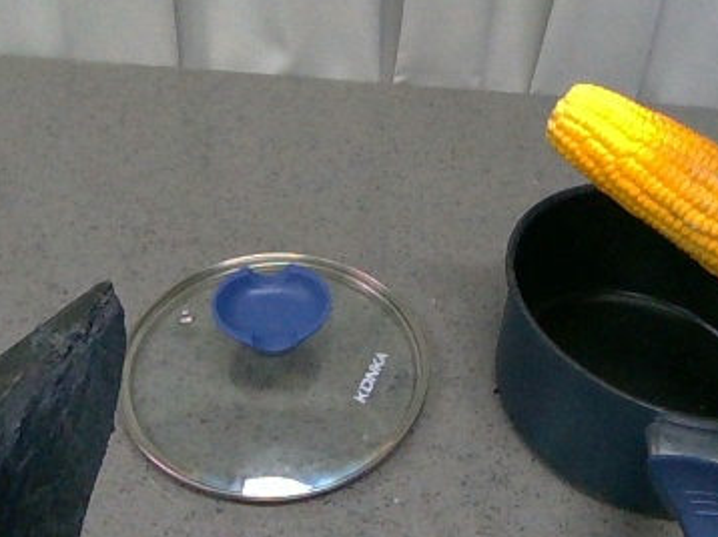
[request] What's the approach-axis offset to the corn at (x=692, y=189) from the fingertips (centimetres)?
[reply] ~22.0 centimetres.
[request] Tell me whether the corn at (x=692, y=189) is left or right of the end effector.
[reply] Right.
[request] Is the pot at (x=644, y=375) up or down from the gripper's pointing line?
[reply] Down.
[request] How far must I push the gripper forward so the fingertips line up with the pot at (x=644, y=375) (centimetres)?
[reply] ~25.1 centimetres.
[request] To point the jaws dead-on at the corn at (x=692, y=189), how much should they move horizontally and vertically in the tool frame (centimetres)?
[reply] 12.9 centimetres to the right and 11.8 centimetres down.
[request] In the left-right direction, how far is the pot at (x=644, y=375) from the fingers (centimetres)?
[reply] 14.0 centimetres to the right.
